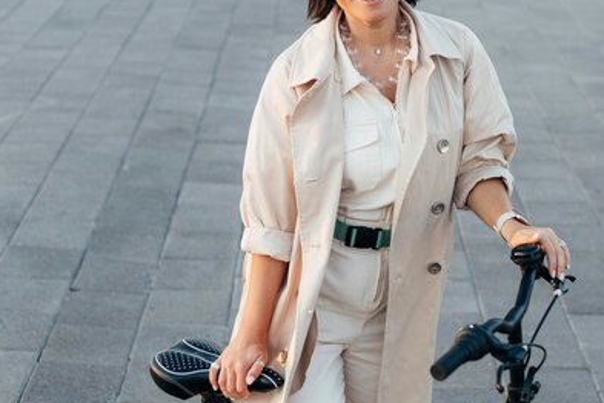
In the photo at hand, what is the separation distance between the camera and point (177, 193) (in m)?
6.49

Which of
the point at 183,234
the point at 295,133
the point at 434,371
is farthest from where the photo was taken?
the point at 183,234

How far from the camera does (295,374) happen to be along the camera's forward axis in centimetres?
292

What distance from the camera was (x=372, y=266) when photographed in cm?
295

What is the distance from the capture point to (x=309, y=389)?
2967 mm

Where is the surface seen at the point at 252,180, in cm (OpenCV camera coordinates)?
(-11, -5, 290)

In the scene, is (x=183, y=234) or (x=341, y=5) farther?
(x=183, y=234)

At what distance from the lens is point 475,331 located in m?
2.28

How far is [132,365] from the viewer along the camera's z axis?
4862mm

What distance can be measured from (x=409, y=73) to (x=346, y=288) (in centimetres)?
53

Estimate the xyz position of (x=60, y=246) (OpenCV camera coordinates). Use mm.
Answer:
(-1119, 209, 5820)

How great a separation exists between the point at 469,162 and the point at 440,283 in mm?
304

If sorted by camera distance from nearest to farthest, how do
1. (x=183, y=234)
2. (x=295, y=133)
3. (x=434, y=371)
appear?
(x=434, y=371) < (x=295, y=133) < (x=183, y=234)

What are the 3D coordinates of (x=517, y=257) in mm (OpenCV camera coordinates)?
(444, 116, 2540)

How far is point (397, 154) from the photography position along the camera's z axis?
9.41 ft

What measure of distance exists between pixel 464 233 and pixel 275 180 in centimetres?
340

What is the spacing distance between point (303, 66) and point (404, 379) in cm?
81

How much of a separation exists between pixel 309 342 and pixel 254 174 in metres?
0.42

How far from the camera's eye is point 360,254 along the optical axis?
2.95m

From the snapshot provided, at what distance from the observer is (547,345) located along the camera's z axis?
16.6 ft

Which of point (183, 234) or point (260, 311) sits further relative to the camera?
point (183, 234)

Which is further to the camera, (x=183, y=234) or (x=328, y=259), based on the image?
(x=183, y=234)

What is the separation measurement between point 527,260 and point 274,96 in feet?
2.41
